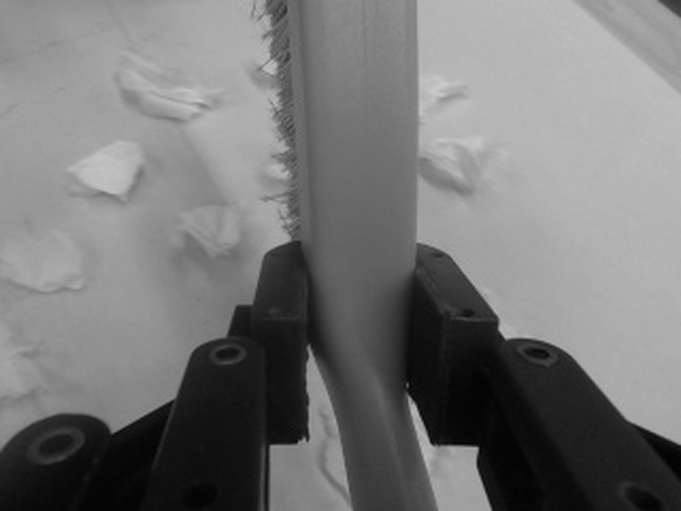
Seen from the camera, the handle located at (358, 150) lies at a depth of 8.3 cm.
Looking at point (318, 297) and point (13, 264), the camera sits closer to point (318, 297).
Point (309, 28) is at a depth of 7.8 cm.
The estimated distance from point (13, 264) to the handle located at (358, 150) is 20.9 cm.
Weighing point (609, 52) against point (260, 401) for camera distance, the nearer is point (260, 401).
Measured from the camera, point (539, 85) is 30.6 cm away.
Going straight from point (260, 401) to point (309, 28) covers 6.0 cm.
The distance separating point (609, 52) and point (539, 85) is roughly 6.9 cm.
